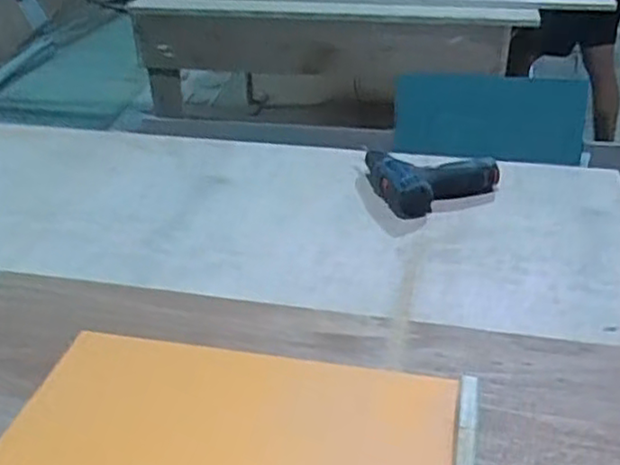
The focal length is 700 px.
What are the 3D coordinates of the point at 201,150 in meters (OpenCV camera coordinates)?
(-0.193, -0.147, 1.241)

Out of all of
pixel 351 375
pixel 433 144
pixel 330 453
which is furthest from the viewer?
pixel 433 144

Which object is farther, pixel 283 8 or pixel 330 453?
pixel 283 8

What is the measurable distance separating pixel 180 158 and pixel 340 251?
1.344 feet

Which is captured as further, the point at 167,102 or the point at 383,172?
the point at 167,102

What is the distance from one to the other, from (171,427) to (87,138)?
78.3 centimetres

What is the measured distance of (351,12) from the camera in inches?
76.94

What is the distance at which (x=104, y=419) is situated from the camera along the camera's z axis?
26.90 inches

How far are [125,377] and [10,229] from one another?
0.441m

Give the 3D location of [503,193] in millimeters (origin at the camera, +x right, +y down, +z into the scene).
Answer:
(304, -62, 1091)

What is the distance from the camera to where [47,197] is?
113.0cm

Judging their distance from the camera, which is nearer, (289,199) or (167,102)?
(289,199)

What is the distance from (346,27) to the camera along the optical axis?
1.990 metres

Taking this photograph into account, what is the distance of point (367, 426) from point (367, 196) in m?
0.482

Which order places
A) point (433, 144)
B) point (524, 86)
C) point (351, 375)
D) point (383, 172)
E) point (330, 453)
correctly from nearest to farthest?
point (330, 453) → point (351, 375) → point (383, 172) → point (524, 86) → point (433, 144)

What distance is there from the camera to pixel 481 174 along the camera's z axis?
108.2cm

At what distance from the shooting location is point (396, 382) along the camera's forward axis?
0.729m

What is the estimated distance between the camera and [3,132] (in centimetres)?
136.0

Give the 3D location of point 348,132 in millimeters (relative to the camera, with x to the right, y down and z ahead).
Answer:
(116, -300, 2093)

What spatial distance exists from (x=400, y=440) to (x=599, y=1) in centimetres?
164.7

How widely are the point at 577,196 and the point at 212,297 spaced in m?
0.586

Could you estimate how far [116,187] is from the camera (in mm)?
1156

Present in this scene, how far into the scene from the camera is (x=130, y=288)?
912 mm
